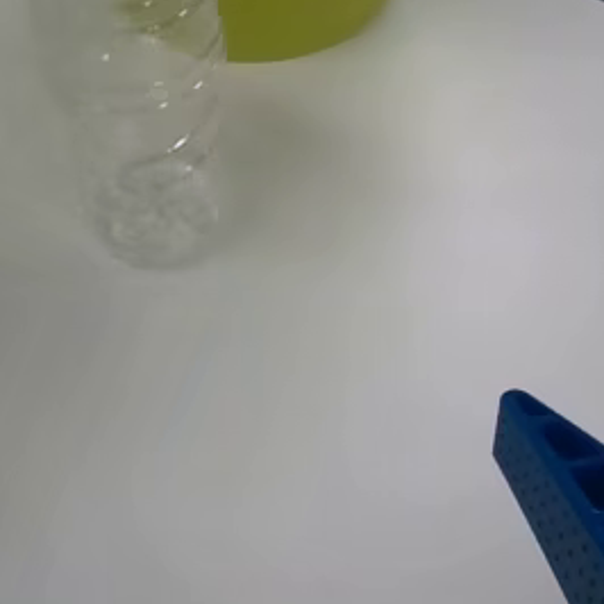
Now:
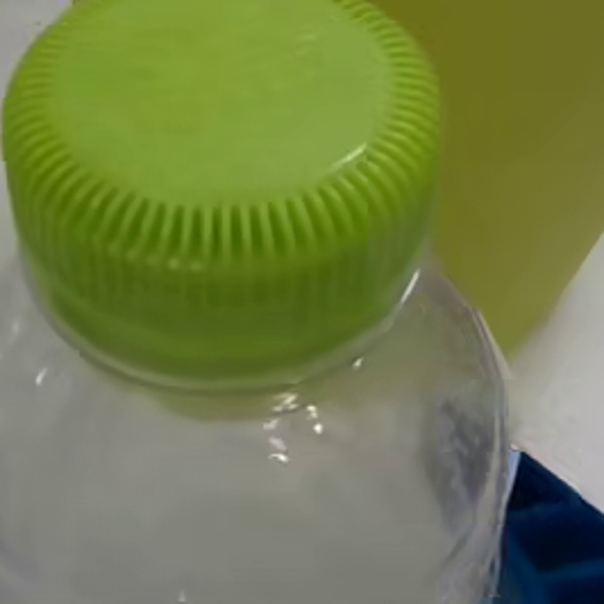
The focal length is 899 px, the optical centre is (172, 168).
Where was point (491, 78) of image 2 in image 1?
out of view
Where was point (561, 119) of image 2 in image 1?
out of view
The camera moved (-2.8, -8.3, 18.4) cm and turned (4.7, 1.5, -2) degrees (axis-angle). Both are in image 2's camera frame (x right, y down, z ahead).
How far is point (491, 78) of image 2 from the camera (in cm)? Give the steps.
Same point in image 1: out of view, so can't triangulate
Estimated depth ≈ 16.9 cm
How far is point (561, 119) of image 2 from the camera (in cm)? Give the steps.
Same point in image 1: out of view, so can't triangulate
Estimated depth ≈ 18.2 cm
